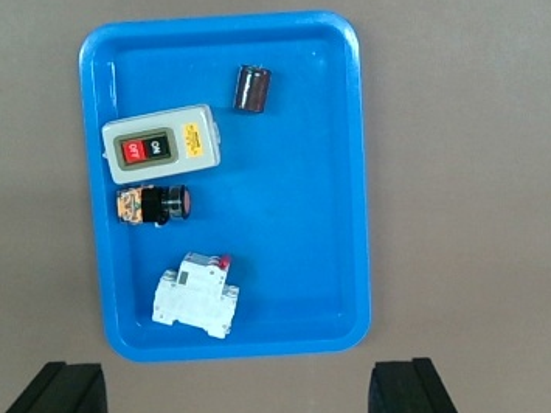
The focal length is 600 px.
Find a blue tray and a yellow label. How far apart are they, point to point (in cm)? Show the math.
Blue tray: pixel (283, 207), depth ≈ 60.5 cm
Yellow label: pixel (190, 129), depth ≈ 54.7 cm
Difference across the image ≈ 11.3 cm
Depth difference = 60.5 - 54.7 = 5.8 cm
Distance = sqrt(difference across the image^2 + depth difference^2) = sqrt(11.3^2 + 5.8^2) = 12.7 cm
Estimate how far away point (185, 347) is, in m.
0.60
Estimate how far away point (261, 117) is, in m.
0.59
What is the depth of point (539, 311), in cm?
61.6
